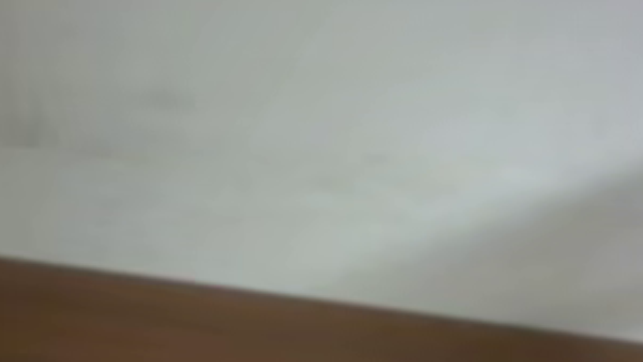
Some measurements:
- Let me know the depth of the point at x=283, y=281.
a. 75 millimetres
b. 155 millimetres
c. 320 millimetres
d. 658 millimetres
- d.
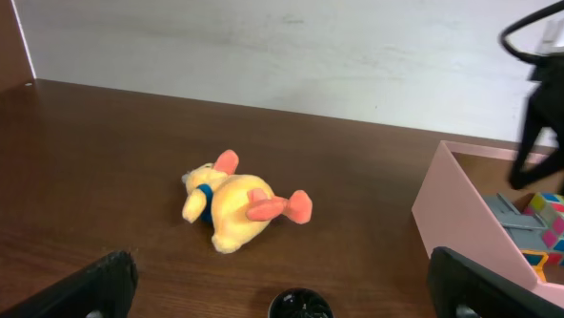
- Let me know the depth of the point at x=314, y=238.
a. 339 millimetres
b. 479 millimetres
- a.
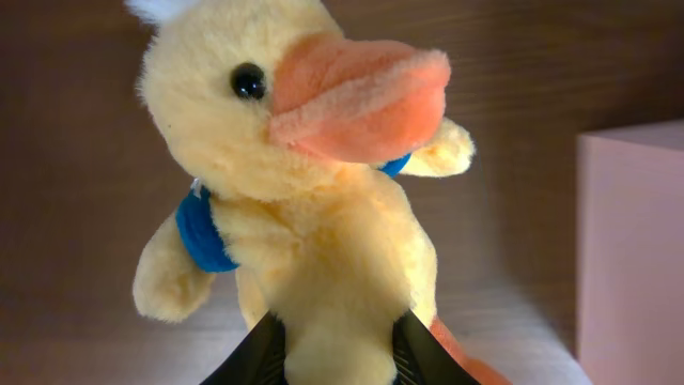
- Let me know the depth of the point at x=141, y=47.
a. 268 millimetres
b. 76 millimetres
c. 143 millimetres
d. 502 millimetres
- a.
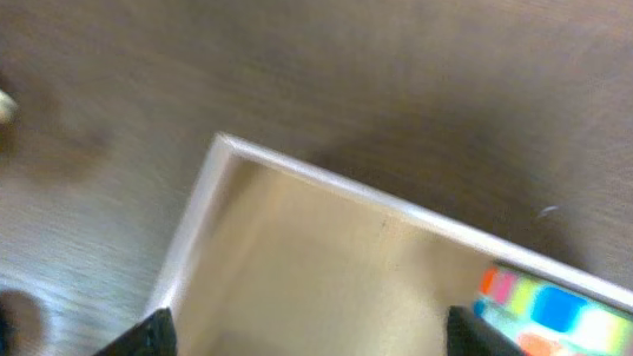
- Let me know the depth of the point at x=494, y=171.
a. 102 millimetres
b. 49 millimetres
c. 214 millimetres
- c.
